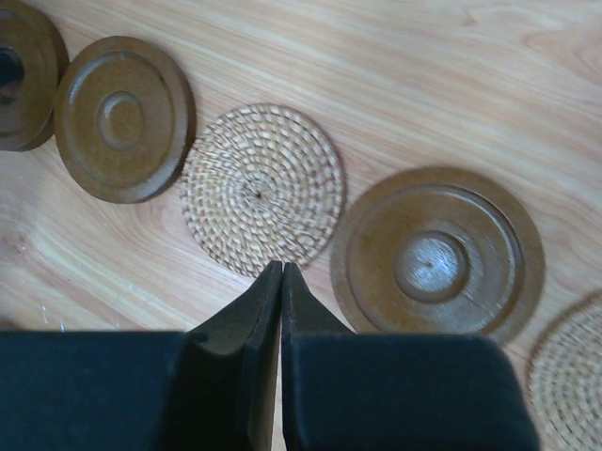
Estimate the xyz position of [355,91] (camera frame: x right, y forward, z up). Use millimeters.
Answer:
(32, 208, 75)

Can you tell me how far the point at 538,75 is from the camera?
0.597 feet

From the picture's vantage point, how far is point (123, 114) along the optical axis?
0.246 metres

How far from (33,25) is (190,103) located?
0.138m

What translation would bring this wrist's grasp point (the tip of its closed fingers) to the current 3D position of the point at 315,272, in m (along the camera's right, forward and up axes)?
(0.017, 0.076, -0.010)

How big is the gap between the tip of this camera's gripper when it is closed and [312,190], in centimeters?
8.1

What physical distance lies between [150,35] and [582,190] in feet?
0.890

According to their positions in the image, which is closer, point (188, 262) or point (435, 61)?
point (435, 61)

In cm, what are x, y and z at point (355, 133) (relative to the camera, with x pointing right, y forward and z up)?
(3.3, 21.0, 5.1)

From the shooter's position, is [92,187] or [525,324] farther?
[92,187]

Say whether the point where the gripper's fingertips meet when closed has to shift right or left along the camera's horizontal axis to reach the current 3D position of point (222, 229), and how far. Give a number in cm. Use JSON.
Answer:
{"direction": "left", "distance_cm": 4.2}

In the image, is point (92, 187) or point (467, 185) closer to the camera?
point (467, 185)

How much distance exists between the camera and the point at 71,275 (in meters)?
0.281

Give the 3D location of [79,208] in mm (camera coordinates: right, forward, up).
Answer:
(-164, 272, 11)

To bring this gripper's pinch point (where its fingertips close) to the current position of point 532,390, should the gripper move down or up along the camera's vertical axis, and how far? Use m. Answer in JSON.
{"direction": "down", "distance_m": 0.071}

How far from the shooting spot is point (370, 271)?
0.678 ft

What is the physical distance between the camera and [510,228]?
0.602 feet

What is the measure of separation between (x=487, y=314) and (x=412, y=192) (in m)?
0.075

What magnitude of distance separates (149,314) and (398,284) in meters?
0.177

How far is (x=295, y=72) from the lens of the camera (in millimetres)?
216

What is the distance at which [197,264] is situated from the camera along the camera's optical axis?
24.8 centimetres

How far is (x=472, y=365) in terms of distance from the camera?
0.032 meters

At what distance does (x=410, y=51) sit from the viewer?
0.197 meters

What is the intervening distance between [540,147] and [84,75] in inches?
11.20

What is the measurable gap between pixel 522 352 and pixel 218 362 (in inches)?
8.28
